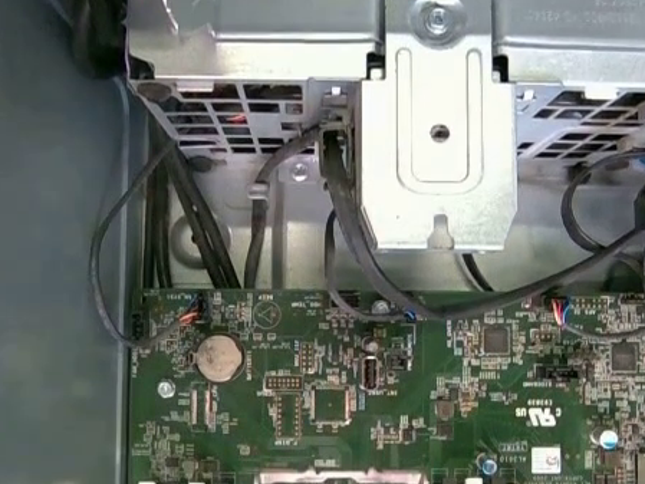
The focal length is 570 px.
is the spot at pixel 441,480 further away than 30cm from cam nope
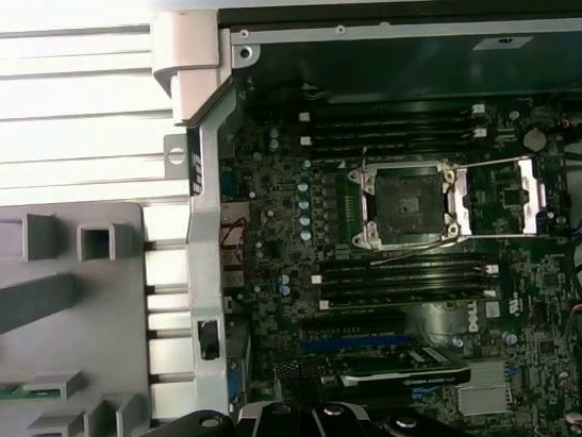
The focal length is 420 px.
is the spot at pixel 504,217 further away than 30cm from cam yep
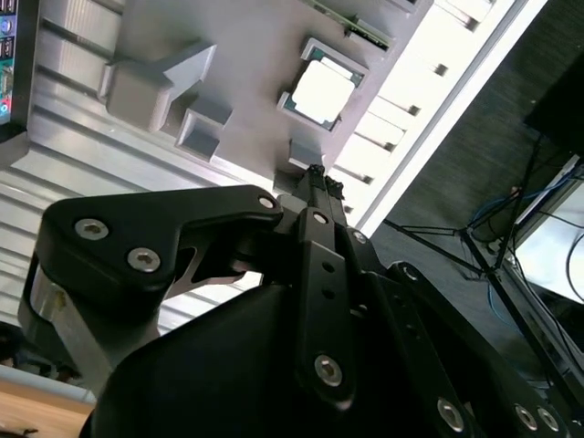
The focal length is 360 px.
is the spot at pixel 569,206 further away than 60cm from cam yep
